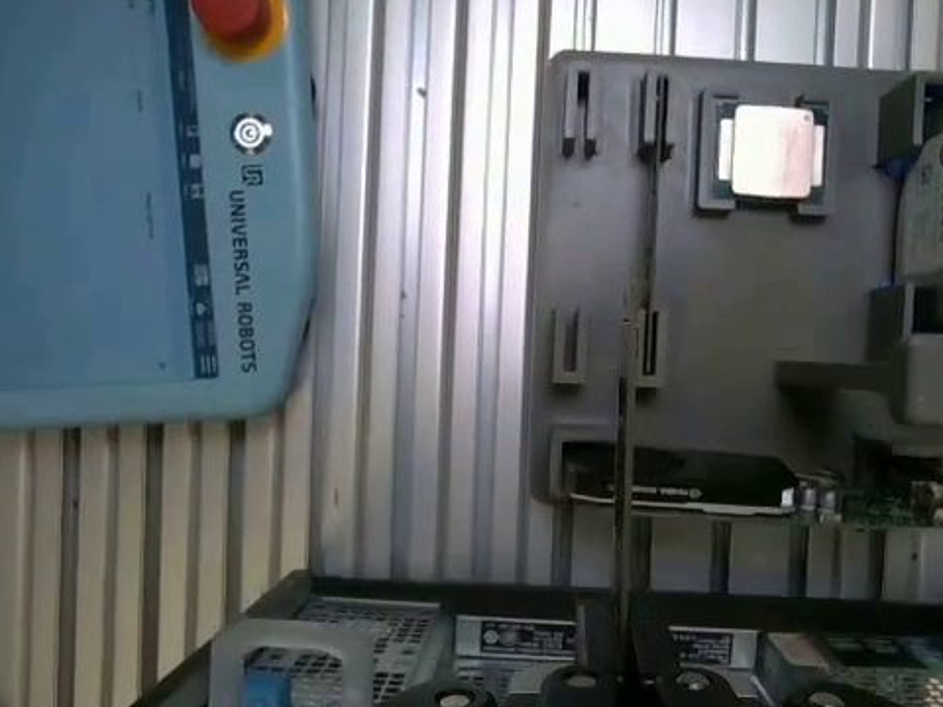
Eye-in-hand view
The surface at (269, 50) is 4.2 cm above the work surface.
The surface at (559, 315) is 2.4 cm above the work surface.
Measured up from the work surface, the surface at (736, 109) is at 2.1 cm.
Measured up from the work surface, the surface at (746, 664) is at 2.0 cm.
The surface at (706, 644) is 1.8 cm above the work surface.
